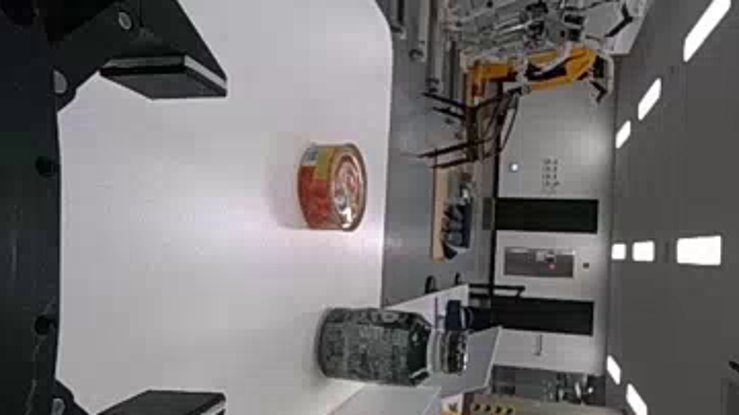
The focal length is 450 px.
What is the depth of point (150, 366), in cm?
22.5
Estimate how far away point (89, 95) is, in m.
0.187
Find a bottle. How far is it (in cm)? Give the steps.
Location: (382, 348)
Opposite edges: (318, 339), (465, 356)
Span in the image = √((465 - 318)² + (356 - 339)²) = 148 px
Real span ≈ 13.3 cm
Distance from the camera = focal length × real span / span in the image = 450 × 13.3 / 148 = 40.4 cm
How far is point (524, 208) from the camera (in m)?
8.266
